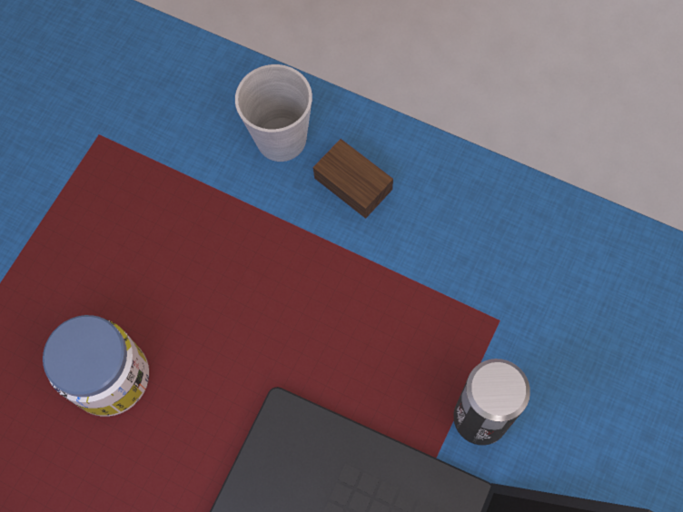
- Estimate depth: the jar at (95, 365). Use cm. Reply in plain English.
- It's 82.3 cm away.
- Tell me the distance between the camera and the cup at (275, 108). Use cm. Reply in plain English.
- Around 99.2 cm.
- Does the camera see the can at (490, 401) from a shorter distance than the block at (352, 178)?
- Yes.
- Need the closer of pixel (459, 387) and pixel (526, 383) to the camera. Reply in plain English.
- Pixel (526, 383) is in front.
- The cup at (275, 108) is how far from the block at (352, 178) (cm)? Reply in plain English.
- I'd say 12.0 cm.
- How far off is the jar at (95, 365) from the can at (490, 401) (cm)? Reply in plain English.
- The distance is about 34.8 cm.
